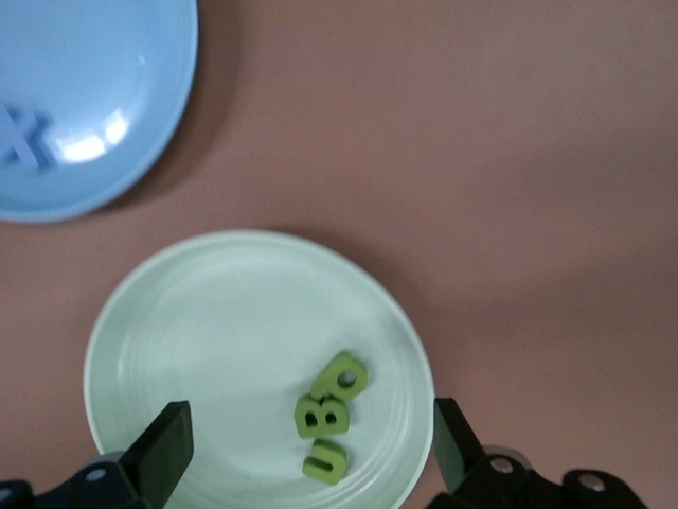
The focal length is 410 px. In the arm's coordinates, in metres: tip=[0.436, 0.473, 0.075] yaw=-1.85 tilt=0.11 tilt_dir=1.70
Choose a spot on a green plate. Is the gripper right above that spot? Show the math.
Green plate: at (229, 322)
Going straight down, the gripper lands at: (334, 337)
Gap right in the image ≈ -0.063 m
Gap up in the image ≈ 0.008 m
Image right, in the arm's axes = (cos(yaw), sin(yaw)) = (cos(-1.85), sin(-1.85)) = (-0.276, -0.961)
Image up, in the arm's axes = (-sin(yaw), cos(yaw)) = (0.961, -0.276)
Move = gap right * image right + gap up * image up = -0.063 * (-0.276, -0.961) + 0.008 * (0.961, -0.276) = (0.025, 0.058) m
Target = tip + move = (0.436, 0.473) + (0.025, 0.058) = (0.461, 0.531) m
Length of the move = sqrt(0.025^2 + 0.058^2) = 0.063 m
Lined up (within 0.02 m)? 0.063 >= 0.02, so no
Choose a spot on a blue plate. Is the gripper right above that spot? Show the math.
Blue plate: at (97, 73)
Going straight down, the gripper lands at: (334, 337)
Gap right in the image ≈ -0.129 m
Gap up in the image ≈ 0.150 m
Image right, in the arm's axes = (cos(yaw), sin(yaw)) = (cos(-1.85), sin(-1.85)) = (-0.276, -0.961)
Image up, in the arm's axes = (-sin(yaw), cos(yaw)) = (0.961, -0.276)
Move = gap right * image right + gap up * image up = -0.129 * (-0.276, -0.961) + 0.150 * (0.961, -0.276) = (0.180, 0.083) m
Target = tip + move = (0.436, 0.473) + (0.180, 0.083) = (0.616, 0.556) m
Length of the move = sqrt(0.180^2 + 0.083^2) = 0.198 m
Lined up (within 0.02 m)? 0.198 >= 0.02, so no
